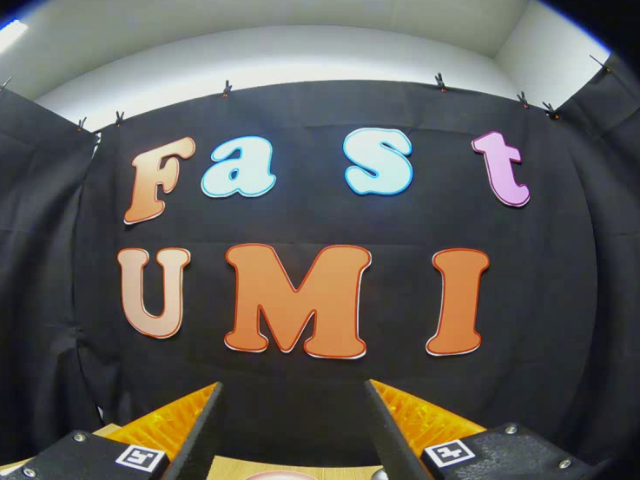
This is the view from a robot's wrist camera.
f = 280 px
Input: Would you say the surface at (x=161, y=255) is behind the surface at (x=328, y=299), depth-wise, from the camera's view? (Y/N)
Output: Y
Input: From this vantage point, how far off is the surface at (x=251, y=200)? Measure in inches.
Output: 28.0 inches
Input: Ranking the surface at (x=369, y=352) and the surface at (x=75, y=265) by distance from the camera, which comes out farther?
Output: the surface at (x=75, y=265)
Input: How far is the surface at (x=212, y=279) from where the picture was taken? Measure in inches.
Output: 27.3 inches
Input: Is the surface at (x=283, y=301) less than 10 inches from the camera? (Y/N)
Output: N
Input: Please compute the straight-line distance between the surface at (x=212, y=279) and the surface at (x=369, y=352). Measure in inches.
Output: 17.5 inches
